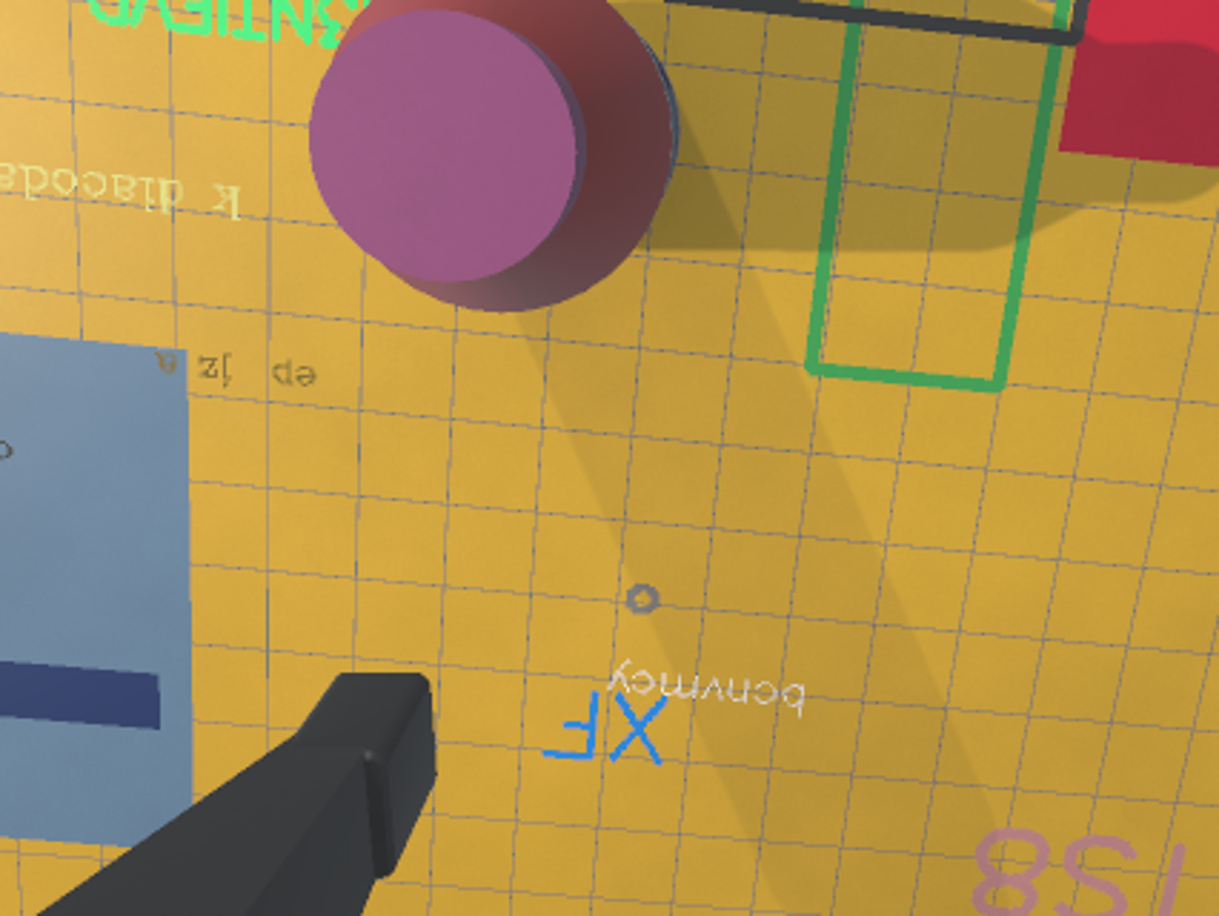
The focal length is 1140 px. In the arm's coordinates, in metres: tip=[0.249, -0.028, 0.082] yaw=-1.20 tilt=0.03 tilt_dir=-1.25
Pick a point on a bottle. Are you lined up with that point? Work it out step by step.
Bottle: pixel (493, 133)
Going straight down, the gripper lands at: (766, 403)
Gap right in the picture: about -0.038 m
Gap up in the picture: about 0.061 m
Picture right, in the arm's axes = (cos(yaw), sin(yaw)) = (cos(-1.20), sin(-1.20)) = (0.362, -0.932)
Picture up, in the arm's axes = (-sin(yaw), cos(yaw)) = (0.932, 0.362)
Move = gap right * picture right + gap up * picture up = -0.038 * (0.362, -0.932) + 0.061 * (0.932, 0.362) = (0.043, 0.057) m
Goal = tip + move = (0.249, -0.028) + (0.043, 0.057) = (0.292, 0.029) m
Length of the move = sqrt(0.043^2 + 0.057^2) = 0.071 m
Lined up (within 0.02 m)? 0.071 >= 0.02, so no
